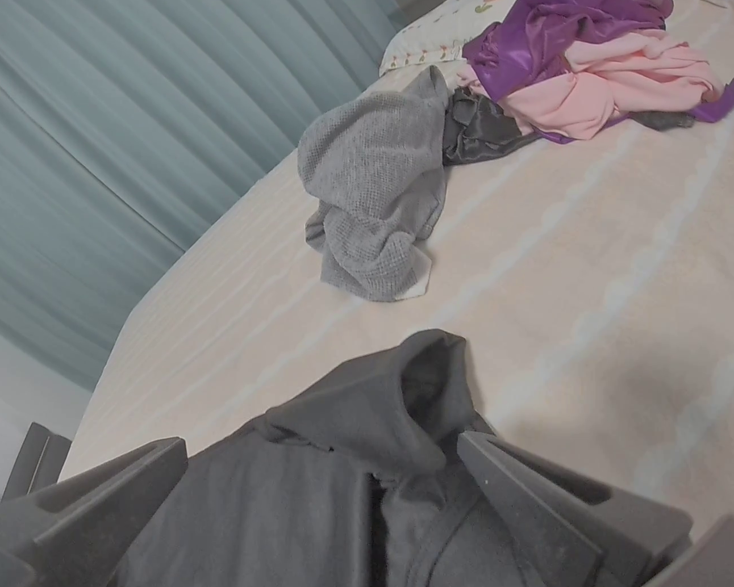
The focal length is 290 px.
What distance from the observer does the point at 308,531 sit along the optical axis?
0.491ft

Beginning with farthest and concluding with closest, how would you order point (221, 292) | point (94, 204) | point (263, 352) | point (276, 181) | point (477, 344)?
1. point (94, 204)
2. point (276, 181)
3. point (221, 292)
4. point (263, 352)
5. point (477, 344)

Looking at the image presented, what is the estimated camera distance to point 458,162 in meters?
0.313

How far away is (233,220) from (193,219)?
65.9 cm

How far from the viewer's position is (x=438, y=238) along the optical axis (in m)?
0.264

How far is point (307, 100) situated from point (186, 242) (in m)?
0.930

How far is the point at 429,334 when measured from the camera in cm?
16.7

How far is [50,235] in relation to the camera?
3.297 feet

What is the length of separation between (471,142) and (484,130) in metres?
0.020

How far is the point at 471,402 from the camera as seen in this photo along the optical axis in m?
0.148

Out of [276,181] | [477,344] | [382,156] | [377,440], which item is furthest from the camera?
[276,181]

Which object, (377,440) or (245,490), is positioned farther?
(245,490)

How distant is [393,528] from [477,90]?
1.310ft

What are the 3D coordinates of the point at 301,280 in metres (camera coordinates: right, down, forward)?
(-0.078, -0.016, 0.349)

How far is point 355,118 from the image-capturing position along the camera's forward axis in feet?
0.891

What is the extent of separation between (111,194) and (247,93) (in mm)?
828

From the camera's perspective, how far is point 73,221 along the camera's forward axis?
103.3 centimetres

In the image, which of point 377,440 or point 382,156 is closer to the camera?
point 377,440

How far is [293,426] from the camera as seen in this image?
0.185 metres

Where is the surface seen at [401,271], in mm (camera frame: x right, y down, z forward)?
(26, -16, 220)

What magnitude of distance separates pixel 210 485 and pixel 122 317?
1.836m

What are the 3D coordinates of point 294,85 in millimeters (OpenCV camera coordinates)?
(-289, -926, 1111)

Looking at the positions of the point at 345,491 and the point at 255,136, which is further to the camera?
the point at 255,136
